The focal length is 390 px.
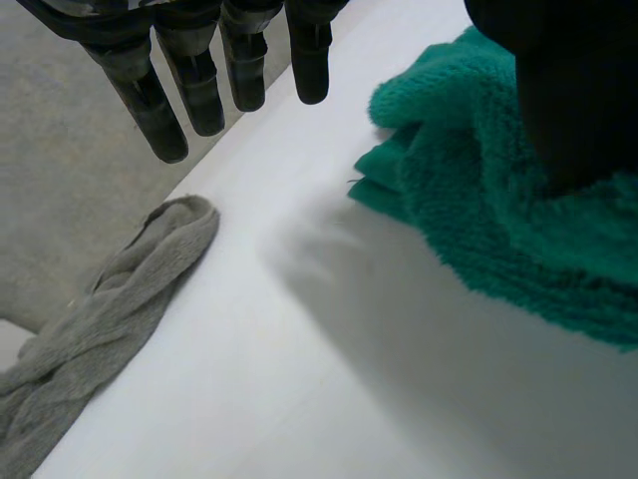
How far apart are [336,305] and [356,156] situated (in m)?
0.117

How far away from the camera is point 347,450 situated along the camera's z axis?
0.133 meters

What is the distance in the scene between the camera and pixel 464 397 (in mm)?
123

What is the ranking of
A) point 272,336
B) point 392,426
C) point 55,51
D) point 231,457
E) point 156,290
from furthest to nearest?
point 55,51, point 156,290, point 272,336, point 231,457, point 392,426

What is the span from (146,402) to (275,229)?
137mm

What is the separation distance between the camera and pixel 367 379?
0.476 ft

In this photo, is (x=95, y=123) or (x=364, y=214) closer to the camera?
(x=364, y=214)

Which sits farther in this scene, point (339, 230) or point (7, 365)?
point (7, 365)

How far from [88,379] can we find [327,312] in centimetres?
21.3

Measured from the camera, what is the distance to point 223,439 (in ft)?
0.571

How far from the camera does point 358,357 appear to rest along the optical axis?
6.07 inches

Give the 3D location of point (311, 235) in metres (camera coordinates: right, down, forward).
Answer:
(-0.005, -0.005, 0.236)

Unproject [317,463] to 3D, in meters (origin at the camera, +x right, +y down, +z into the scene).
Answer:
(-0.001, 0.077, 0.136)

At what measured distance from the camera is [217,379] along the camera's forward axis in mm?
205

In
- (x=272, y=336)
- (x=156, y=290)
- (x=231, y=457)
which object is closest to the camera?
(x=231, y=457)

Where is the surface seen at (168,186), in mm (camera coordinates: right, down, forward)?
(-243, -91, 628)

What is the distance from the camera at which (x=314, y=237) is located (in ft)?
0.762

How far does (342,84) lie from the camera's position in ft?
1.220

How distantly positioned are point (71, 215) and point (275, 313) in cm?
52.5

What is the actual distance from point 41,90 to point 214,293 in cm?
46.4

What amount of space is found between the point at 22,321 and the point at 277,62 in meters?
0.578

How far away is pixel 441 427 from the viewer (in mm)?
118

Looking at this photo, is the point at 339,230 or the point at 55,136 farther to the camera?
the point at 55,136
